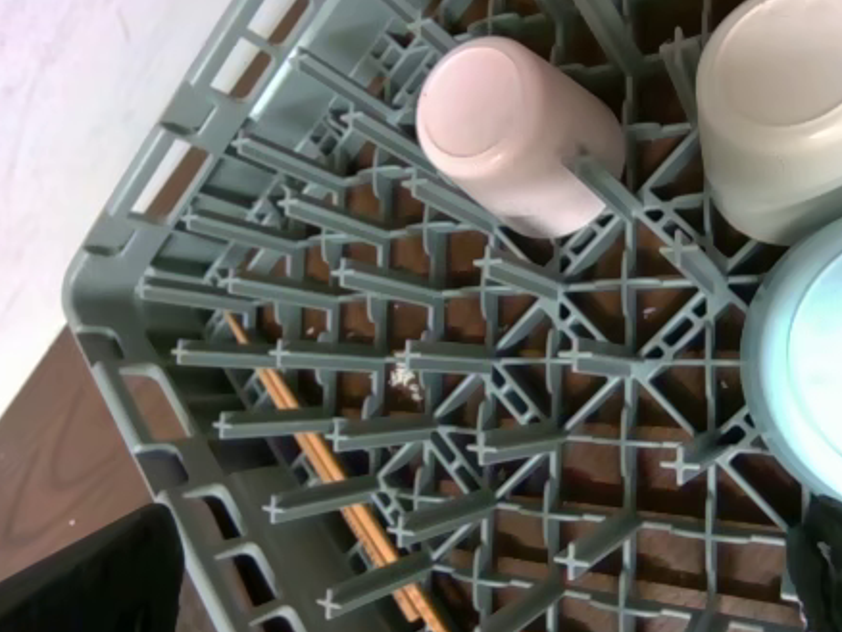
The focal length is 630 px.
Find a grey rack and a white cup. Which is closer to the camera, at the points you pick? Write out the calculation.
Grey rack: pixel (310, 204), depth ≈ 35.0 cm
White cup: pixel (510, 120), depth ≈ 23.6 cm
Compare the depths: 23.6 < 35.0
Answer: white cup
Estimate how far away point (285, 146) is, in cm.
40.5
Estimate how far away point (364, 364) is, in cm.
36.0
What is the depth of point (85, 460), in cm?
52.4
